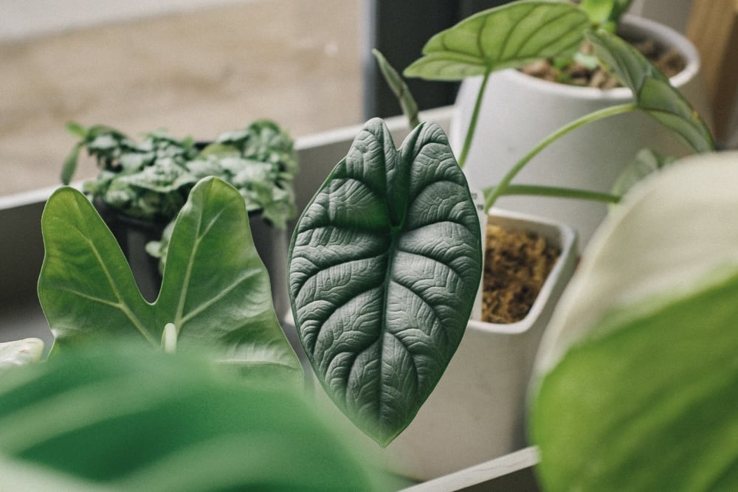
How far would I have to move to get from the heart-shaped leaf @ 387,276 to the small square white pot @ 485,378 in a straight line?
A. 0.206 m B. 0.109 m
B. 0.109 m
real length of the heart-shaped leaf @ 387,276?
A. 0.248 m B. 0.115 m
B. 0.115 m
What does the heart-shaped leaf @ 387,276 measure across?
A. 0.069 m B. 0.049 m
A. 0.069 m
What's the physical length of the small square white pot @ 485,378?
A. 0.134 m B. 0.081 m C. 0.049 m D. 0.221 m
A. 0.134 m
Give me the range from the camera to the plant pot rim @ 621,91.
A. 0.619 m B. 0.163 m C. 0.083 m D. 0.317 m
A. 0.619 m
